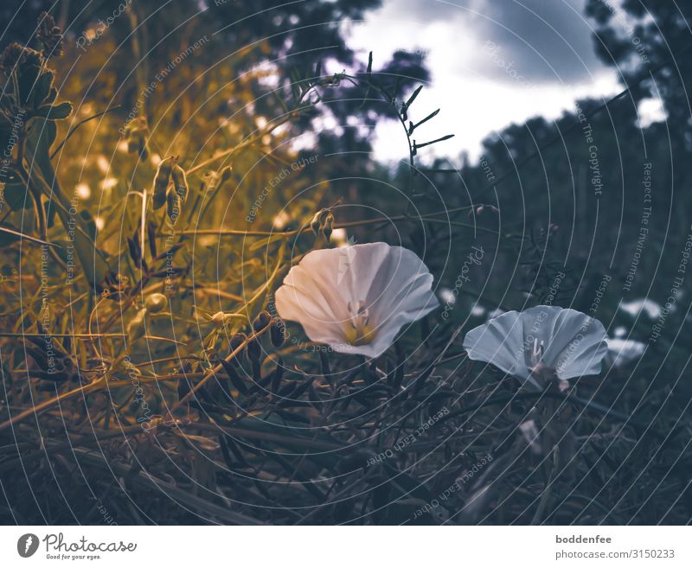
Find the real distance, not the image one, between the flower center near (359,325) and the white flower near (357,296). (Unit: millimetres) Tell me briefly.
Going straight from the flower center near (359,325) to the white flower near (357,296) covers 6 millimetres.
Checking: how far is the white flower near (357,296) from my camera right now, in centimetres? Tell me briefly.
The camera is separated from the white flower near (357,296) by 18.5 centimetres.
